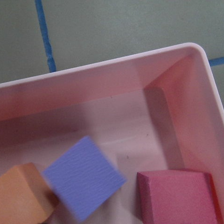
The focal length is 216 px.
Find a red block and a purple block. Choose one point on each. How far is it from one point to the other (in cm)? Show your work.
Red block: pixel (177, 195), depth: about 22.1 cm
Purple block: pixel (82, 175), depth: about 21.1 cm
Gap in the image plane: about 10.0 cm
Depth gap = 22.1 - 21.1 = 1.0 cm
Distance = sqrt(gap in the image plane^2 + depth gap^2) = sqrt(10.0^2 + 1.0^2) = 10.0 cm
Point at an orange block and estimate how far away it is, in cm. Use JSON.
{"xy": [9, 195], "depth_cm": 22.0}
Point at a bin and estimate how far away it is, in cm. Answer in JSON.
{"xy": [84, 69], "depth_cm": 20.1}
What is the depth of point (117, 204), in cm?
27.5
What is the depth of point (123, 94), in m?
0.299
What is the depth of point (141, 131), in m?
0.290
